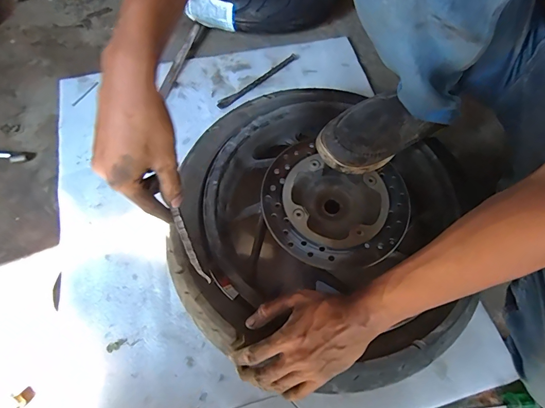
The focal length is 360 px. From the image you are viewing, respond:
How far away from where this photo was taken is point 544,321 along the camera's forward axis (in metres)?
0.328

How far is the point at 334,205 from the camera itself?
558 mm

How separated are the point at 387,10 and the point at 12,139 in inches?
28.95

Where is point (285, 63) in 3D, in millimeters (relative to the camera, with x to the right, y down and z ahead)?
(29, -308, 776)

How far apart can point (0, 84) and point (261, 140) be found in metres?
0.591

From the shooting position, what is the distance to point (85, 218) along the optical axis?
2.092 feet

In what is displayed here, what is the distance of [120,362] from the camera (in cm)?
54.6

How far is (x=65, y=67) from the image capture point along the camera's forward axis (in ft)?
2.609

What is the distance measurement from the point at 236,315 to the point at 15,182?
50.4 centimetres

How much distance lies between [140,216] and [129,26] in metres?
0.401

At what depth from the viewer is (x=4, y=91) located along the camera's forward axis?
768 millimetres

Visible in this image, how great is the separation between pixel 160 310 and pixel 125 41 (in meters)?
0.418

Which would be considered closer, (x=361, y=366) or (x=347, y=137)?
(x=361, y=366)

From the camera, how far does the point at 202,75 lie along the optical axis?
77.3 centimetres

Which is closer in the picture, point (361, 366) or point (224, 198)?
point (361, 366)

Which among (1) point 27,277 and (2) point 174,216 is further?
(1) point 27,277

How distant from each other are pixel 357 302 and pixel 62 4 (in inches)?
37.91

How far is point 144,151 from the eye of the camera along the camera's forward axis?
1.077ft

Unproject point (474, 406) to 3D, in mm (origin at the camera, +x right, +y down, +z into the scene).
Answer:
(292, 292, 510)

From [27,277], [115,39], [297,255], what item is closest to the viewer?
[115,39]

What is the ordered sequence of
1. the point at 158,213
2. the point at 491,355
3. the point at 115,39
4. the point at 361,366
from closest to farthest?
the point at 115,39, the point at 158,213, the point at 361,366, the point at 491,355

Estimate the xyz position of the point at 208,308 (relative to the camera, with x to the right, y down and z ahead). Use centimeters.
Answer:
(-8.0, 13.1, 46.2)

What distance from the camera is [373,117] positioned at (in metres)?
0.525
